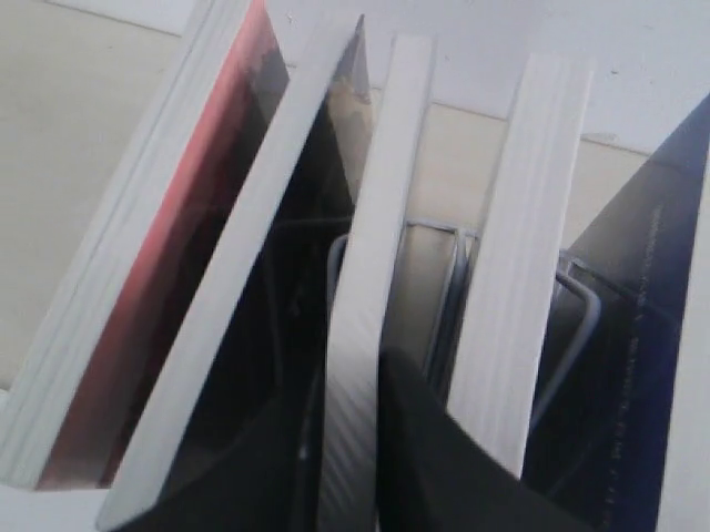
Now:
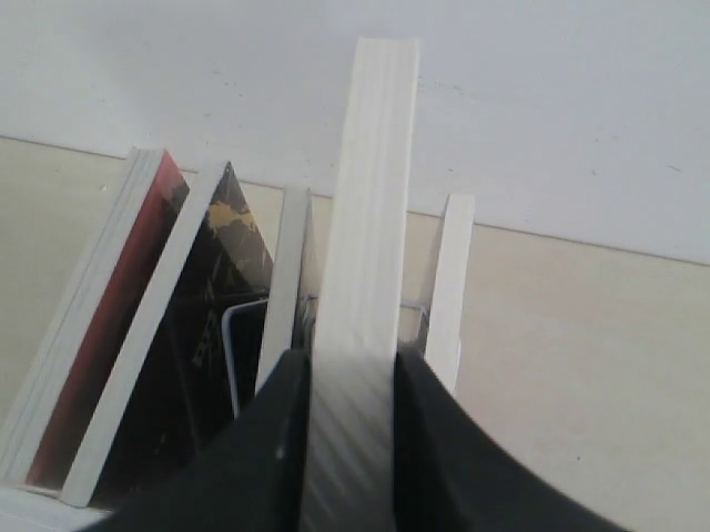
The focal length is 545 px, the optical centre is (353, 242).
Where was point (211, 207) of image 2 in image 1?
[333, 85]
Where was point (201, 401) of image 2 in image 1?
[293, 362]
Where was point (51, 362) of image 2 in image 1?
[91, 303]
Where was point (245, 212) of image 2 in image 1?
[367, 101]
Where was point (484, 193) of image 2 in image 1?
[653, 110]
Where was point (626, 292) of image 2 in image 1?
out of view
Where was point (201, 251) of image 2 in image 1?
[314, 152]
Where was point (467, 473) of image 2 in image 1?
on the gripper
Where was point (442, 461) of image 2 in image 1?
on the gripper
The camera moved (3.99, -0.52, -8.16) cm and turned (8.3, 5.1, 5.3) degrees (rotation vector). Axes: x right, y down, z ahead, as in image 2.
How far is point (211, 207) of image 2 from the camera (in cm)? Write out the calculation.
In image 1: (333, 85)
Lens distortion: small
Without the rotation = (333, 85) rotated by (-8.3, -5.1, -5.3) degrees = (275, 171)
Shift in x = 275 - 211 = 64 px
Pixels from centre = 275 - 353 = -78 px
Depth = (focal length · move right - pixels from centre · move ahead) / shift = (545 · 3.99 - (-78) · (-8.16)) / 64 = (2174.55 - 636.48) / 64 = 1538.07 / 64 = 24.0 cm
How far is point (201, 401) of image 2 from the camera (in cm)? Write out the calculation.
In image 1: (293, 362)
Lens distortion: small
Without the rotation = (293, 362) rotated by (-8.3, -5.1, -5.3) degrees = (255, 458)
Shift in y = 458 - 401 = 57 px
Pixels from centre = 458 - 242 = 216 px
Depth = (focal length · move down - pixels from centre · move ahead) / shift = (545 · (-0.52) - 216 · (-8.16)) / 57 = (-283.4 - (-1762.56)) / 57 = 1479.16 / 57 = 26.0 cm
